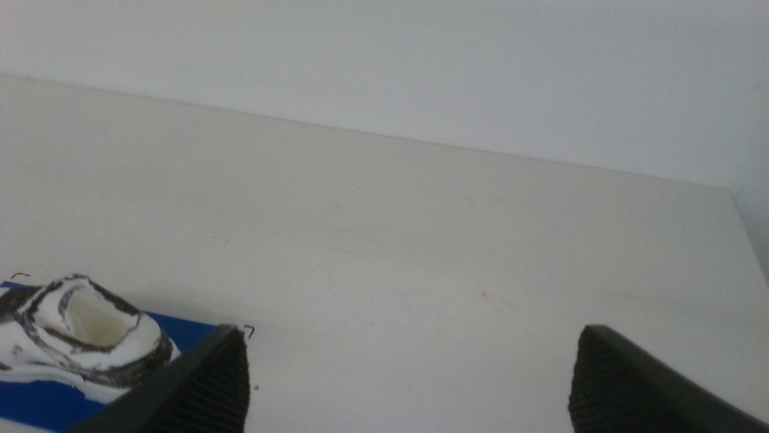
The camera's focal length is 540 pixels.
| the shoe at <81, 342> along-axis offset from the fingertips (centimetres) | 17.4 |
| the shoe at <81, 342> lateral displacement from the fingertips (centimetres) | left by 18.5 |
